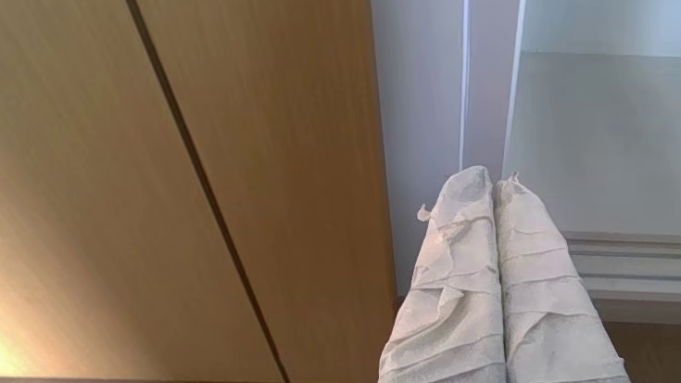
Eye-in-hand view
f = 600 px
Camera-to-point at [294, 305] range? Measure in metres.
about 0.69m

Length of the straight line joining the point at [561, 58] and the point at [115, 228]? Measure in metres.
about 0.93m

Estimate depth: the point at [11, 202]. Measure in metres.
about 0.61m

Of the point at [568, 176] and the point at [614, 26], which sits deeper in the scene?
the point at [614, 26]

